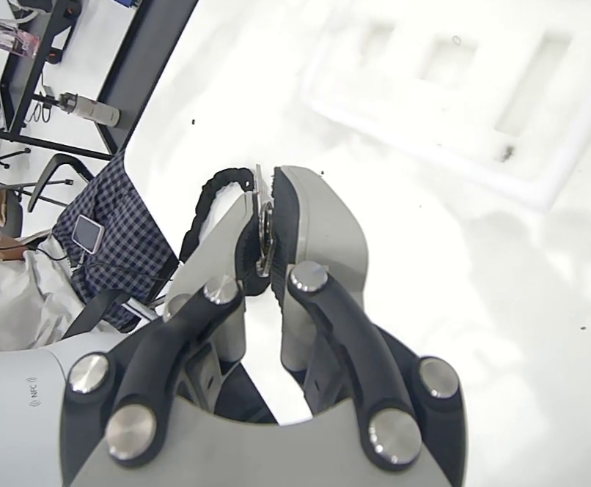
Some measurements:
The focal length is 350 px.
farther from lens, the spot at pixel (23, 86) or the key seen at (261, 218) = spot at pixel (23, 86)
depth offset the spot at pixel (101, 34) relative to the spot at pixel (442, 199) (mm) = 1781
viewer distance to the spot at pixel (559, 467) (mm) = 324
